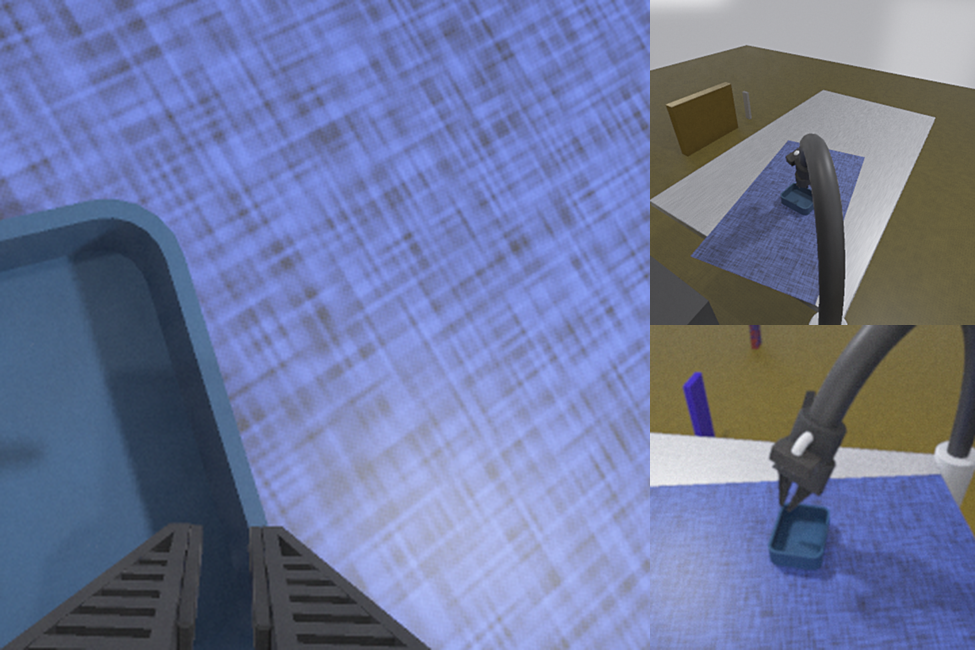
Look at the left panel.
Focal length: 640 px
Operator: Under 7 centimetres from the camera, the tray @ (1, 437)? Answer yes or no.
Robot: No
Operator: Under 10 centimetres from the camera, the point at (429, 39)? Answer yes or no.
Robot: No
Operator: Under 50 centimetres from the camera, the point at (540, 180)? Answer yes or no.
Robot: Yes
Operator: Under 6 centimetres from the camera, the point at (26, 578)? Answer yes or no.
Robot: No
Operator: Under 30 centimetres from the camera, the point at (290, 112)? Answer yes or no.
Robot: Yes
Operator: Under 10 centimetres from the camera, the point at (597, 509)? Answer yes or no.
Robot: No
